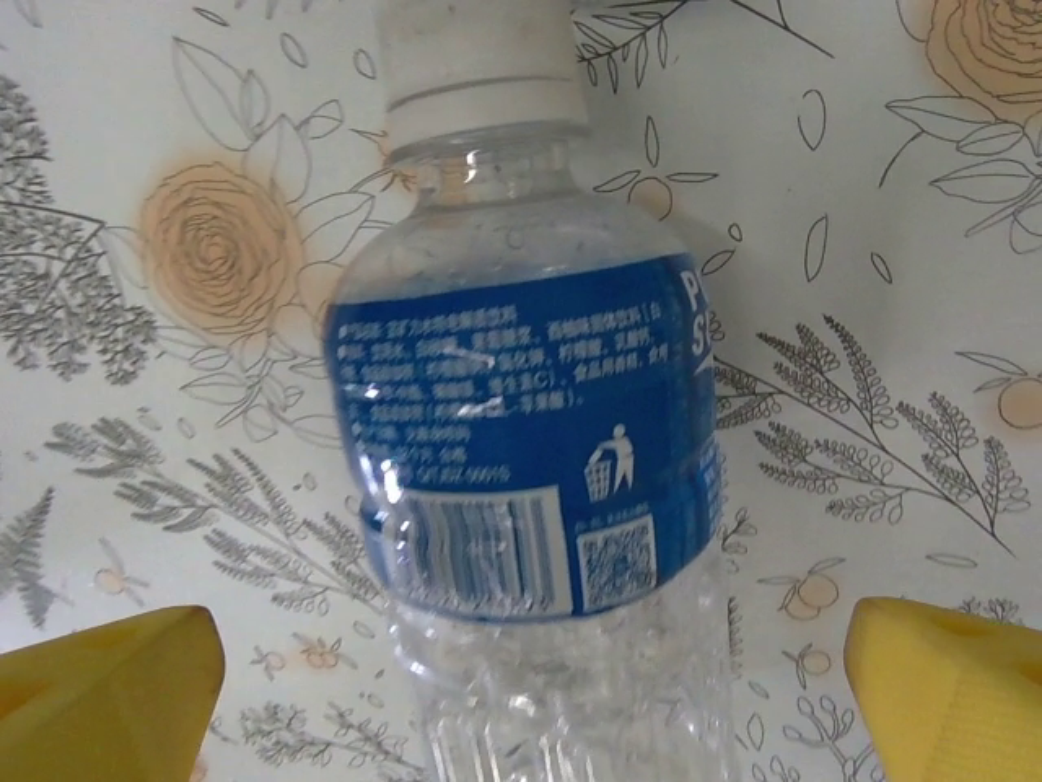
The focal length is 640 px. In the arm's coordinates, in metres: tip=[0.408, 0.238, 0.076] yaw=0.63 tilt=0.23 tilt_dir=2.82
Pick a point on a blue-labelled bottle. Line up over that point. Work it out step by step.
Blue-labelled bottle: pixel (518, 354)
Spot straight below the gripper: (533, 632)
Offset right in the picture: about -0.001 m
Offset up in the picture: about 0.043 m
Picture right, in the arm's axes = (cos(yaw), sin(yaw)) = (cos(0.63), sin(0.63)) = (0.808, 0.589)
Picture up, in the arm's axes = (-sin(yaw), cos(yaw)) = (-0.589, 0.808)
Move = offset right * picture right + offset up * picture up = -0.001 * (0.808, 0.589) + 0.043 * (-0.589, 0.808) = (-0.026, 0.034) m
Goal = tip + move = (0.408, 0.238) + (-0.026, 0.034) = (0.382, 0.272) m
Length of the move = sqrt((-0.026)^2 + 0.034^2) = 0.043 m
Lined up before moving (within 0.02 m)? 0.043 >= 0.02, so no
